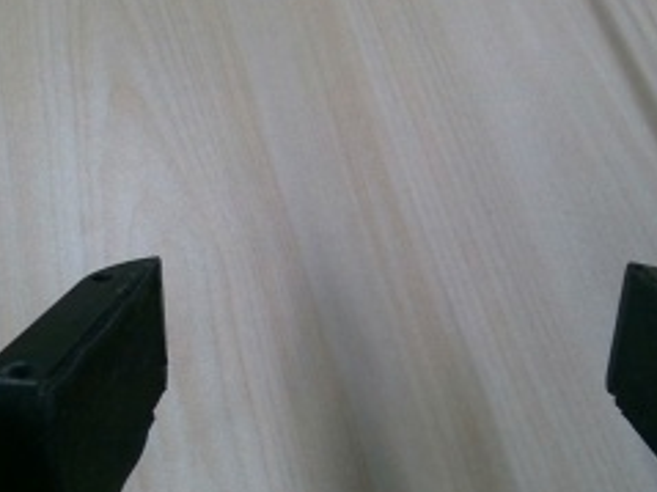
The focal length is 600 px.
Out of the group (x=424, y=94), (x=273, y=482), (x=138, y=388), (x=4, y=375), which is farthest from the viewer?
(x=424, y=94)

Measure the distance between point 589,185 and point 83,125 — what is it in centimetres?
14.2

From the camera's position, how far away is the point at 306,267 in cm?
15.7

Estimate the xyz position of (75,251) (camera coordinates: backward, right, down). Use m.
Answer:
(-0.163, -0.069, 0.002)

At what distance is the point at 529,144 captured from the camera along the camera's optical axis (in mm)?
160

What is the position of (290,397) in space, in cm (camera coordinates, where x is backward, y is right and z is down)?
(-14.9, -1.0, 3.8)

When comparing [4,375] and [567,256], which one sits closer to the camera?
[4,375]

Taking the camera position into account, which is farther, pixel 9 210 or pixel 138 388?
pixel 9 210

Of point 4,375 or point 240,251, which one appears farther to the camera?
point 240,251

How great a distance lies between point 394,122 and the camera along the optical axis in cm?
16.5

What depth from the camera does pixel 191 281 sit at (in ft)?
0.519

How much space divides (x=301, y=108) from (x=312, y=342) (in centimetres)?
6.5

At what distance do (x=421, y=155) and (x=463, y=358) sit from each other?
0.055 metres

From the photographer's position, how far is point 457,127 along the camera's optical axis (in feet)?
0.535

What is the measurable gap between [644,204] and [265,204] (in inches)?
3.89

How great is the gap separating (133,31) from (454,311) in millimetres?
125

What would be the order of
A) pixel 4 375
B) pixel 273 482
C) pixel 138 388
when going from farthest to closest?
pixel 273 482 > pixel 138 388 > pixel 4 375

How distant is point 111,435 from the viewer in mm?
76

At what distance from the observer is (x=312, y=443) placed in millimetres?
145

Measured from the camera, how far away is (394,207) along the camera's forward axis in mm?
159

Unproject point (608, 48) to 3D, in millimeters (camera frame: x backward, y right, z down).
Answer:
(-165, 78, -55)

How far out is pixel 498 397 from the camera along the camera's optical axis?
144mm

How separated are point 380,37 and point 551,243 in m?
0.075
